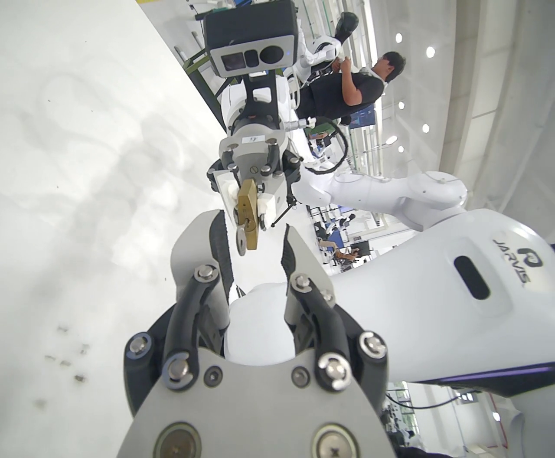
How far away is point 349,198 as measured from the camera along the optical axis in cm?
54.0

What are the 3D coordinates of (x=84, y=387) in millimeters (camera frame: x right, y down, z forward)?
(-156, 137, 166)

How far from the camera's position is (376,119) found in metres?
5.123

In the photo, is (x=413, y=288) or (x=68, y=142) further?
(x=413, y=288)

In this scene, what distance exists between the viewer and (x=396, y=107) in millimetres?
4986

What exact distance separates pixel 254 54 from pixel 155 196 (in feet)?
0.798

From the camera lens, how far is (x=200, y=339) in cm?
7.0

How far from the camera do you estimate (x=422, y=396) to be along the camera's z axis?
3.770 metres

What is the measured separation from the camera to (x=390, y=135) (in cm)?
536.5

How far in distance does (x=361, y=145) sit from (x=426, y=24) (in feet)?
8.785

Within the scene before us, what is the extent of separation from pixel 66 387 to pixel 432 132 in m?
7.017

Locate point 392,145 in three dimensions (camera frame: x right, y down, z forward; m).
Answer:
(3.505, -2.324, 5.441)

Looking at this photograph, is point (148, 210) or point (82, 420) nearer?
point (82, 420)

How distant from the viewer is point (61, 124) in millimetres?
211

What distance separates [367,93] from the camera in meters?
1.633

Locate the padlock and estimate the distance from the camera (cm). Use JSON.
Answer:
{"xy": [248, 214], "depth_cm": 14.5}

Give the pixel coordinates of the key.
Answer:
[242, 242]

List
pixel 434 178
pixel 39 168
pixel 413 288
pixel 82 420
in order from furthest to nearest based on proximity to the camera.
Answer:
pixel 434 178
pixel 413 288
pixel 39 168
pixel 82 420

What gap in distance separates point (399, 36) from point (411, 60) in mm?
567
